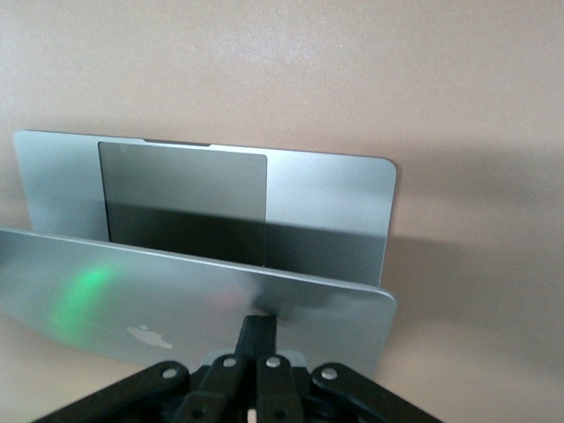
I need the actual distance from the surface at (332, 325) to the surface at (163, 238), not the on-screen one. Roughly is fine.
Approx. 0.17 metres.
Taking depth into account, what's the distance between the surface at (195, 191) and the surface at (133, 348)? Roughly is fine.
Approx. 0.11 metres.
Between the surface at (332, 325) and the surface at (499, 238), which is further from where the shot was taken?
The surface at (499, 238).
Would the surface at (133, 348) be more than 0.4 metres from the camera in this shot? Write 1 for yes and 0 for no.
0
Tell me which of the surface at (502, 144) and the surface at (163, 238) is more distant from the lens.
The surface at (163, 238).
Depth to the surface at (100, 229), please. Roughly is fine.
Approx. 0.28 metres.
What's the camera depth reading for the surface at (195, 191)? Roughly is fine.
Approx. 0.25 metres.
